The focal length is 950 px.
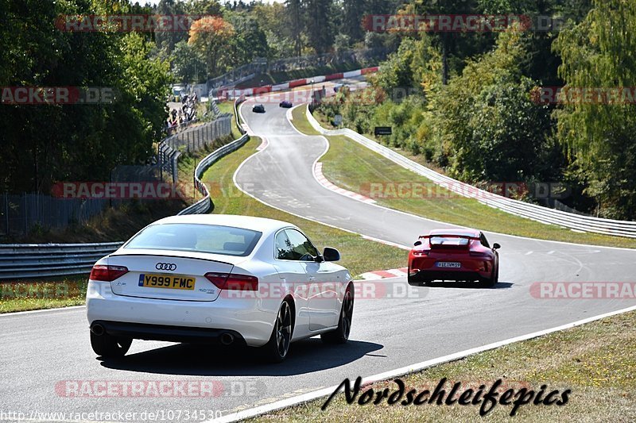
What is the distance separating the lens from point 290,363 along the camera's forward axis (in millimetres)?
9891

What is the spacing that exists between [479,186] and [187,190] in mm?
20434

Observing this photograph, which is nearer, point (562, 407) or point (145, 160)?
point (562, 407)

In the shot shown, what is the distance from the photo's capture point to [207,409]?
7.05 metres

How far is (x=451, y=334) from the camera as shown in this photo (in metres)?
12.5

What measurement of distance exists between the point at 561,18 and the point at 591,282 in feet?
165

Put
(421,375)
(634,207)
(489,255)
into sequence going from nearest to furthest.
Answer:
(421,375) → (489,255) → (634,207)

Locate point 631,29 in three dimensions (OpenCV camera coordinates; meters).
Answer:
(16.26, -9.44, 49.47)

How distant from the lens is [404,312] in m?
15.4

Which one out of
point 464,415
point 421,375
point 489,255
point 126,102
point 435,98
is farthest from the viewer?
point 435,98

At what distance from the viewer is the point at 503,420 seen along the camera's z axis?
22.5 ft

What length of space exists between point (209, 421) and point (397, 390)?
6.63 feet

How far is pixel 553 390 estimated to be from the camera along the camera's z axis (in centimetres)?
799

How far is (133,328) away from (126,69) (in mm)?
34303

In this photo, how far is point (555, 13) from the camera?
244 ft

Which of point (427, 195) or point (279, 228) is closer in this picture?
point (279, 228)

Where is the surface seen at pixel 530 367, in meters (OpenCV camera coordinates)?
(2.12, 1.56, 9.53)

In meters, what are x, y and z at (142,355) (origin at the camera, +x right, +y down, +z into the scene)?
(-1.84, 1.51, 10.00)

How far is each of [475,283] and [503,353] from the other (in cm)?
1276

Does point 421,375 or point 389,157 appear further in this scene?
point 389,157

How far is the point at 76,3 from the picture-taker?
30.3m

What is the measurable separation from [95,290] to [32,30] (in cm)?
1861

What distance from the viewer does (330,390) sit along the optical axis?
7.93 m
